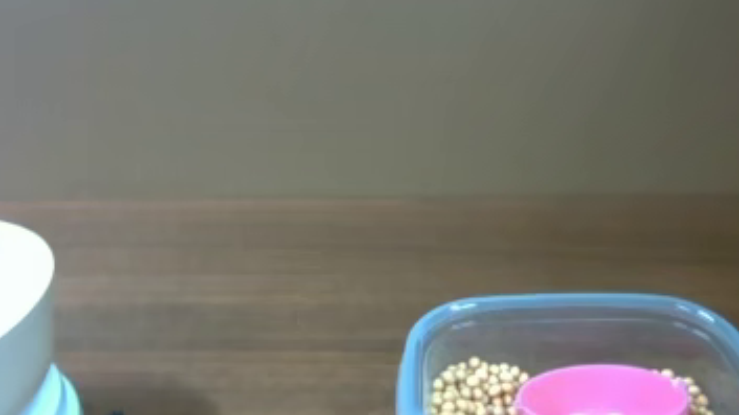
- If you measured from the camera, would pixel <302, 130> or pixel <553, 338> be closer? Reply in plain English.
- Should be pixel <553, 338>.
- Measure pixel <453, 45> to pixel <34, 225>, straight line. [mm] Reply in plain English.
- Straight line: 385 millimeters.
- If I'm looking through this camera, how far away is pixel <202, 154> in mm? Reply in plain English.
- About 636 millimeters from the camera.
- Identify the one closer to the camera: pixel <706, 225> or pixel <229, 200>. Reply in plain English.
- Pixel <706, 225> is nearer the lens.
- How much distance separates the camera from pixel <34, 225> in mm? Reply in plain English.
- The camera is 613 millimeters from pixel <34, 225>.
